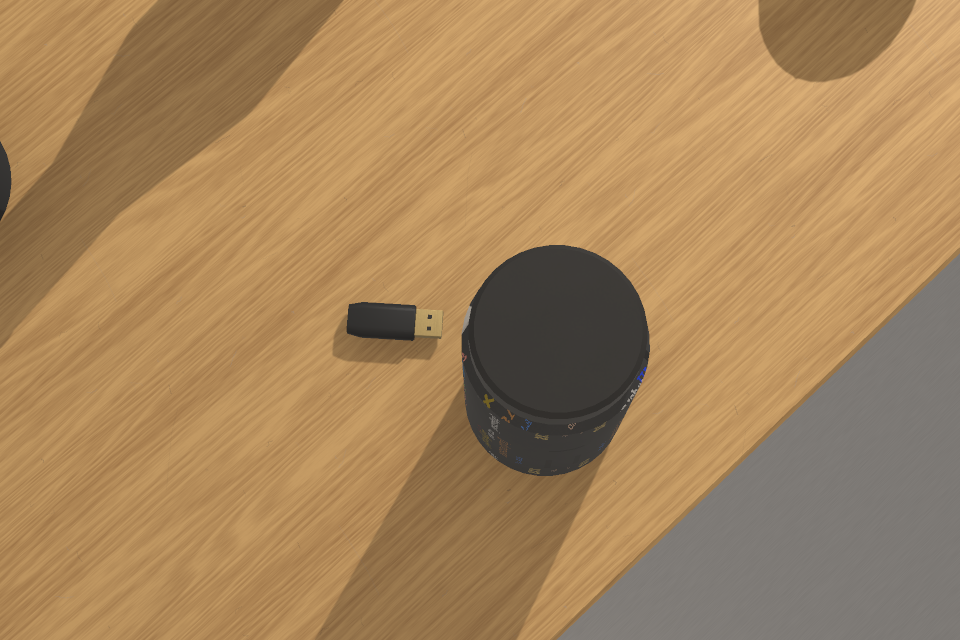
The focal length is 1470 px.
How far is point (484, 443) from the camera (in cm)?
62.2
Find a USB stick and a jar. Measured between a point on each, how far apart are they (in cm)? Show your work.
USB stick: at (393, 321), depth ≈ 64.6 cm
Jar: at (552, 358), depth ≈ 51.8 cm
Difference across the image ≈ 6.5 cm
Depth difference = 64.6 − 51.8 = 12.8 cm
Distance = √(difference across the image² + depth difference²) = √(6.5² + 12.8²) = 14.4 cm
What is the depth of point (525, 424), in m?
0.530
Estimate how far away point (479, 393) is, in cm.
53.4
